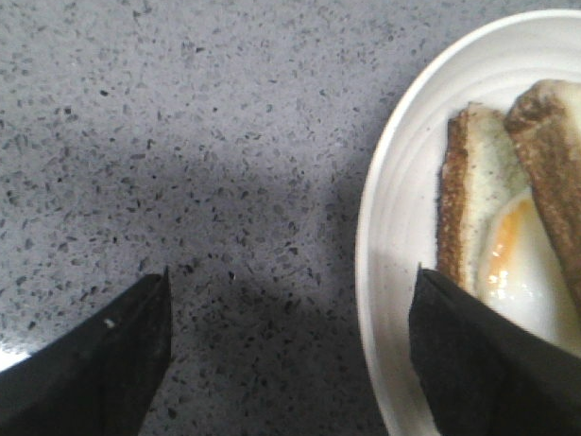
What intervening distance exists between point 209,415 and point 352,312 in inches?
2.09

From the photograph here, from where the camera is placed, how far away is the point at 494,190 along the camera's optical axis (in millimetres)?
149

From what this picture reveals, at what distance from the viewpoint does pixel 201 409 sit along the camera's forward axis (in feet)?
0.445

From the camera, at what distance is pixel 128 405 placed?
88 millimetres

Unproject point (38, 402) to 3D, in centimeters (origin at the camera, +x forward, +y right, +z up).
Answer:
(6.4, -3.4, -2.5)

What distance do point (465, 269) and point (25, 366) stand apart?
0.120 m

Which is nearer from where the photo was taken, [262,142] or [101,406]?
[101,406]

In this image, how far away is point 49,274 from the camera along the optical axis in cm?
13.0

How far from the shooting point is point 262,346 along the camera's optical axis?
14.3 cm

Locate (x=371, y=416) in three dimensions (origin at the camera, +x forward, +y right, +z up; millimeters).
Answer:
(149, 25, -62)

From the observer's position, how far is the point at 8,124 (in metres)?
0.134

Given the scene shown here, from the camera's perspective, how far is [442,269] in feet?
0.509

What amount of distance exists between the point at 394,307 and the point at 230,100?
87mm

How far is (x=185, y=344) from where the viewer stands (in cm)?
13.7

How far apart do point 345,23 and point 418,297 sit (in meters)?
0.111

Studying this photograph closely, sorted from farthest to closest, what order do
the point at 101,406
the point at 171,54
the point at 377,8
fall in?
the point at 377,8, the point at 171,54, the point at 101,406

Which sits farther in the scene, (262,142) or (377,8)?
(377,8)

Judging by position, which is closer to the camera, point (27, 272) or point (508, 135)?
point (27, 272)

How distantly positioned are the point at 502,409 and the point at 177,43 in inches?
5.35

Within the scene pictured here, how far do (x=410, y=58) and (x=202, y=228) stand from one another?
4.03 inches

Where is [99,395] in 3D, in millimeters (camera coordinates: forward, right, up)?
(78, -31, -29)

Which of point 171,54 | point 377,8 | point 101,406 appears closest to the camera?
point 101,406

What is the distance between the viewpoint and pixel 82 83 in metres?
0.141
